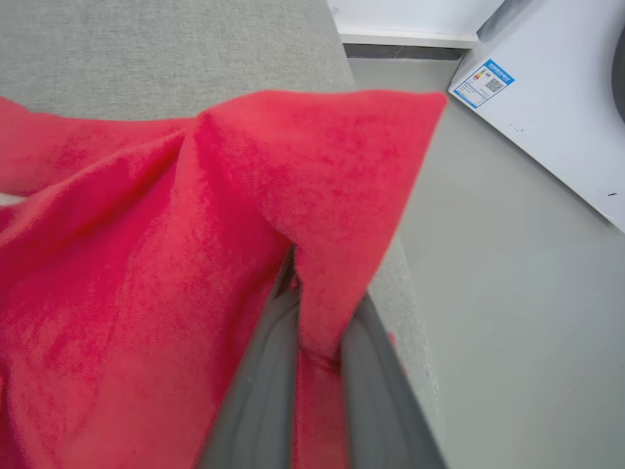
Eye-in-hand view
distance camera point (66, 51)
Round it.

Close to 17 cm.

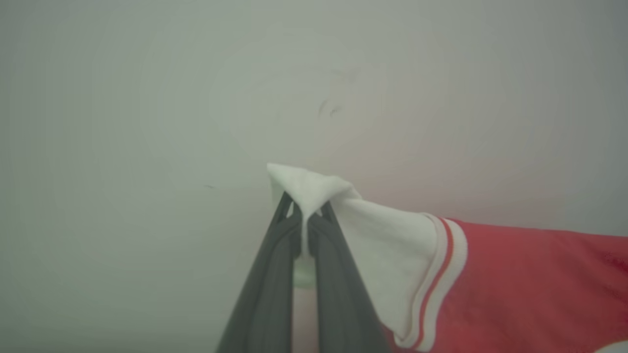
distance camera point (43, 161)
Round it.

Close to 25 cm.

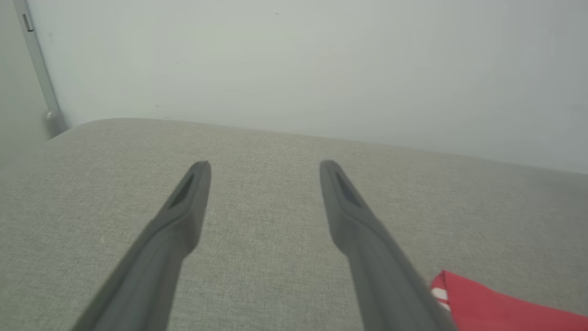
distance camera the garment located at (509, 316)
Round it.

Close to 21 cm.

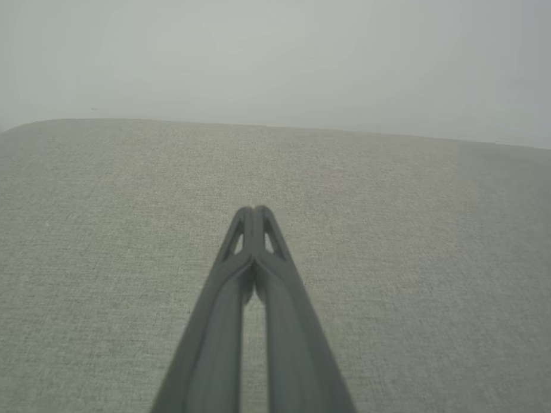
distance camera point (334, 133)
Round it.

Close to 46 cm.

